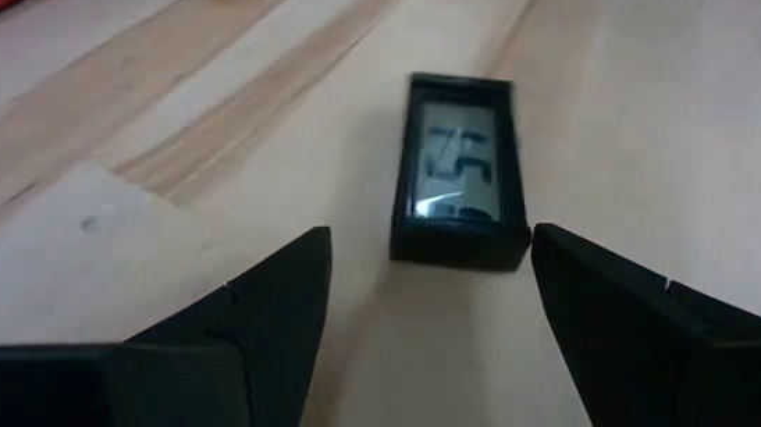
1. In the gripper frame, how far must I translate up or down so I'm aligned with the grey display near (461, 191) (centimeters)? Roughly is fine. Count down as positive.
-1
2. Please tell me the depth of the grey display near (461, 191) as seen from the camera. Use centimeters. Roughly is fine.
12
